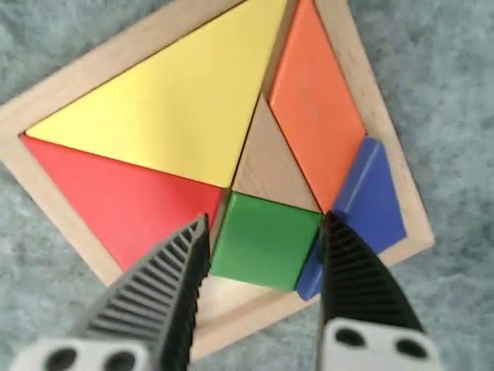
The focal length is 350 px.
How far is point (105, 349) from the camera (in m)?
0.070
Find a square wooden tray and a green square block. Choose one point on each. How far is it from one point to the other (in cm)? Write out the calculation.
Square wooden tray: pixel (357, 70), depth ≈ 10.5 cm
Green square block: pixel (265, 250), depth ≈ 12.4 cm
Offset in the image plane ≈ 6.3 cm
Depth offset = 12.4 - 10.5 = 1.9 cm
Total distance = sqrt(offset in the image plane^2 + depth offset^2) = sqrt(6.3^2 + 1.9^2) = 6.6 cm
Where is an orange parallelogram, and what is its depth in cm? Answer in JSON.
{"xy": [313, 108], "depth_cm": 10.9}
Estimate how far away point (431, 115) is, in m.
0.114
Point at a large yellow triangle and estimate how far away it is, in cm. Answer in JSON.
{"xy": [166, 108], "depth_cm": 10.8}
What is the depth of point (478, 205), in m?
0.125
